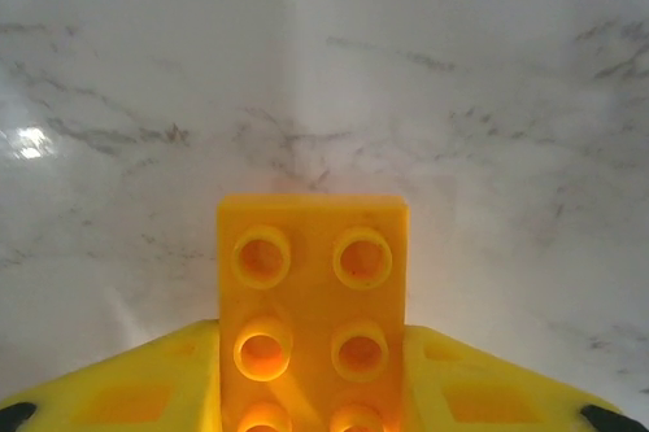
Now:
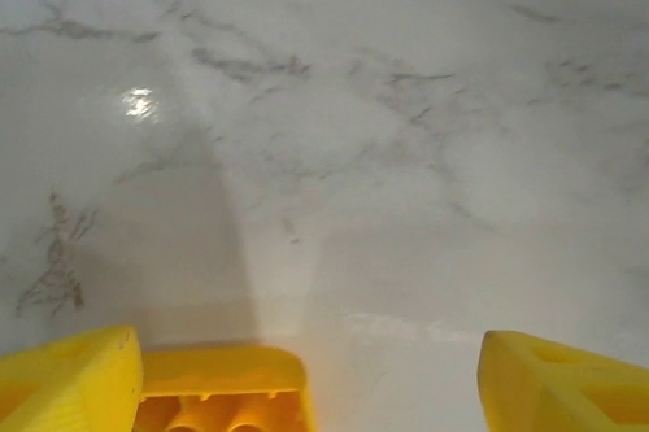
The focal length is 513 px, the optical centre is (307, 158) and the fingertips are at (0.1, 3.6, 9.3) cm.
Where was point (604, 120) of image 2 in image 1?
[513, 171]
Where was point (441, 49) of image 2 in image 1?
[336, 105]
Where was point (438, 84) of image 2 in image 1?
[335, 144]
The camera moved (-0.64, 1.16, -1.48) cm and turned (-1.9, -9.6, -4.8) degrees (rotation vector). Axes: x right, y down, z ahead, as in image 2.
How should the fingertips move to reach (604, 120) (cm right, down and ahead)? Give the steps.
In image 1: (513, 171)
Lens distortion: small
Without the rotation = (513, 171) rotated by (1.9, 9.6, 4.8) degrees = (619, 177)
Shift in y = 177 - 120 = 57 px
Pixels from centre = 177 - 158 = 19 px
Depth = (focal length · move down - pixels from centre · move ahead) / shift = (513 · 1.16 - 19 · (-1.48)) / 57 = (595.08 - (-28.12)) / 57 = 623.2 / 57 = 10.9 cm
Right of the camera = (x - centre x) · depth / focal length = (604 - 307) · 10.9 / 513 = 6.3 cm
Down from the camera = (y - centre y) · depth / focal length = (120 - 158) · 10.9 / 513 = -0.8 cm
From the fingertips = (right, down, depth) - fingertips = (6.3, -0.8, 10.9) - (0.1, 3.6, 9.3) = (6.2, -4.4, 1.6) cm
Would the fingertips close on that exact spot? no
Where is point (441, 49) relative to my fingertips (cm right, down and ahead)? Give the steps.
In image 1: (336, 105)
Lens distortion: small
Without the rotation = (336, 105) rotated by (1.9, 9.6, 4.8) degrees = (429, 93)
Shift in y = 93 - 49 = 44 px
Pixels from centre = 93 - 158 = -65 px
Depth = (focal length · move down - pixels from centre · move ahead) / shift = (513 · 1.16 - (-65) · (-1.48)) / 44 = (595.08 - 96.2) / 44 = 498.88 / 44 = 11.3 cm
Right of the camera = (x - centre x) · depth / focal length = (441 - 307) · 11.3 / 513 = 3.0 cm
Down from the camera = (y - centre y) · depth / focal length = (49 - 158) · 11.3 / 513 = -2.4 cm
From the fingertips = (right, down, depth) - fingertips = (3.0, -2.4, 11.3) - (0.1, 3.6, 9.3) = (2.9, -6.0, 2.0) cm
Would the fingertips close on that exact spot? no
